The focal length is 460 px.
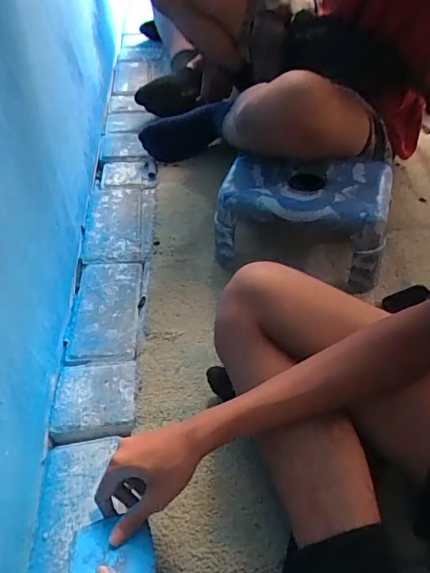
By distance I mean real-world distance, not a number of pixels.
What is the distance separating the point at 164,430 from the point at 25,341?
0.788 ft

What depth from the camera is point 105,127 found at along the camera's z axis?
3.765 ft

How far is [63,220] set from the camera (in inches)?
31.28

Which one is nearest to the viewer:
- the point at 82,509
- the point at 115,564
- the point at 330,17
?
the point at 115,564

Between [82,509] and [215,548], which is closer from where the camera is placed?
[215,548]

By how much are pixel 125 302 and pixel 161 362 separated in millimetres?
148

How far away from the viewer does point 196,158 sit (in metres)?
1.020

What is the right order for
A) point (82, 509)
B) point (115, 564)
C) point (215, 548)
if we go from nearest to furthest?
point (115, 564) → point (215, 548) → point (82, 509)

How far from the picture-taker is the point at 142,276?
0.809 m

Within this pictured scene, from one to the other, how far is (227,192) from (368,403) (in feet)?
1.263

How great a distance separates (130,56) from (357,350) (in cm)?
128.8

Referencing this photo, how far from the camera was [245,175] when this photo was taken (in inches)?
28.68

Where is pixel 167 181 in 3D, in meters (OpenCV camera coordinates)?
(-0.102, -0.224, 0.976)

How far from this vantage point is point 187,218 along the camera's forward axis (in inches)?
35.19

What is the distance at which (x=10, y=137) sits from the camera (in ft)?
1.984

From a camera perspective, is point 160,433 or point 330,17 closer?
point 160,433

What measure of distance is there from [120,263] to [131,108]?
1.820 ft

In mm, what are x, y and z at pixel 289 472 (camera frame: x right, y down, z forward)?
(75, 186, 458)

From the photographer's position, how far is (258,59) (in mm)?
867

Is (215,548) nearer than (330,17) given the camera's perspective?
Yes

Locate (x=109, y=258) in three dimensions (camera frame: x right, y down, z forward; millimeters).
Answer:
(-192, -51, 839)

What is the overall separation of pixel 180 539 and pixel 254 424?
0.577ft

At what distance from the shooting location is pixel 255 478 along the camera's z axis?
545mm
